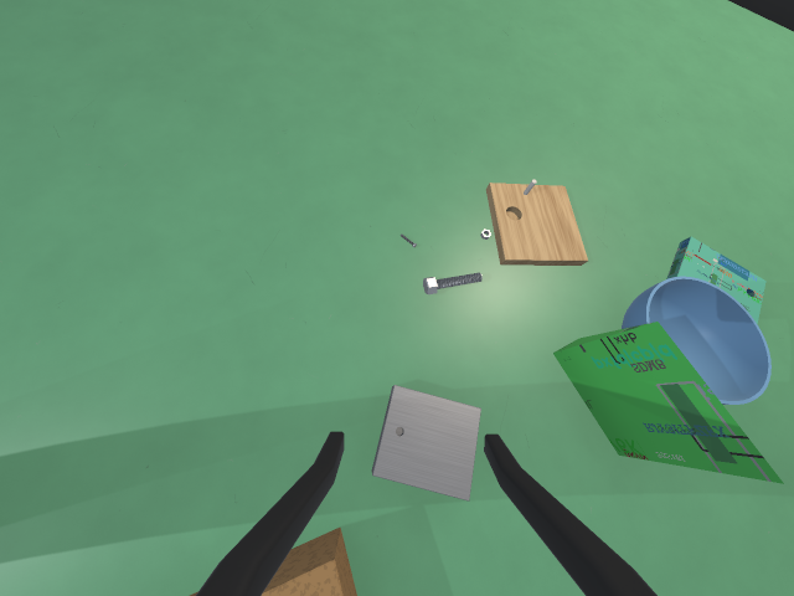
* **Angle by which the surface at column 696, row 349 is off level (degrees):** 47°
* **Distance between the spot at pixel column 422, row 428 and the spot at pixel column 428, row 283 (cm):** 12.7 centimetres
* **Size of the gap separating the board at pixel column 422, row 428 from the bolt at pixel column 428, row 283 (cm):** 9.1 centimetres
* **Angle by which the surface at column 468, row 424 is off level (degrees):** 0°
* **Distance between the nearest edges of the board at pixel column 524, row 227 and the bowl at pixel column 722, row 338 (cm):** 5.7 centimetres
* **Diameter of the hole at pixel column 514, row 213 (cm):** 1.9 centimetres
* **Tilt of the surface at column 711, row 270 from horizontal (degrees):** 0°
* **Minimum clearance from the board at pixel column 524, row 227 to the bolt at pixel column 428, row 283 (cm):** 3.2 centimetres
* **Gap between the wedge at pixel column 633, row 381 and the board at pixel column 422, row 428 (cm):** 9.9 centimetres
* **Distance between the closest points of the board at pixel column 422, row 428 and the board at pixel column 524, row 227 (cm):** 15.1 centimetres
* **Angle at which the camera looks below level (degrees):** 68°
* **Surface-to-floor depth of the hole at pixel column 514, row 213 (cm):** 0.9 centimetres
